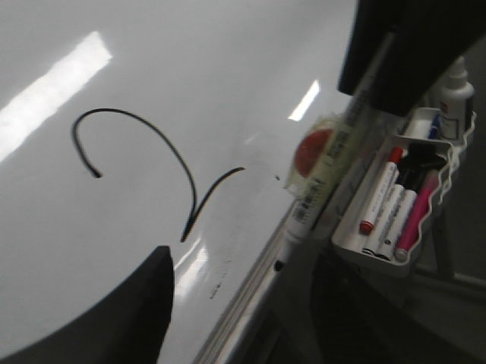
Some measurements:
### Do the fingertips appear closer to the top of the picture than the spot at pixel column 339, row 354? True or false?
True.

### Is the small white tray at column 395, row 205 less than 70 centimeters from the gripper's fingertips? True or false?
True.

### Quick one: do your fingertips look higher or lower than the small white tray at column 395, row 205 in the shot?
Lower.

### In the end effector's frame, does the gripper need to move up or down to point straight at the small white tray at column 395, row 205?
Down.

